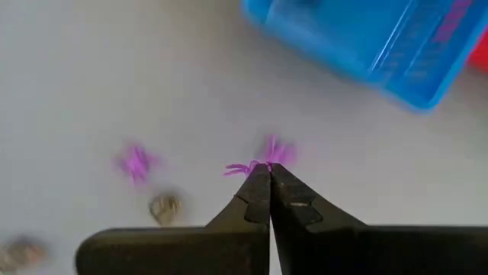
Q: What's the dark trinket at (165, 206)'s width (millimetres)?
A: 21 mm
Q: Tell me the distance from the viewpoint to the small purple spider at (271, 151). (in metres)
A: 0.181 m
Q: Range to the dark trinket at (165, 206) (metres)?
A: 0.180 m
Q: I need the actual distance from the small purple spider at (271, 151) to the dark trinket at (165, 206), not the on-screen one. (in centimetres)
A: 8.7 cm
